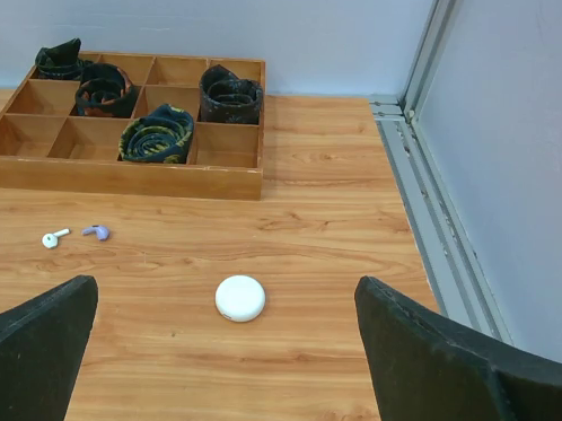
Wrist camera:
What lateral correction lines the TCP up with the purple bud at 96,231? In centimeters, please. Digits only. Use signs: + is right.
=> -16.0
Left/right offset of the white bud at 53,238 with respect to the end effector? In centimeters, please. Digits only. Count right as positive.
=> -20.4
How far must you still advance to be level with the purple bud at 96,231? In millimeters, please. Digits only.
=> 238
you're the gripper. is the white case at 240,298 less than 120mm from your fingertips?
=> nope
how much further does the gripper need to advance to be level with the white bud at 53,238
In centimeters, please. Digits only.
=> 22.5
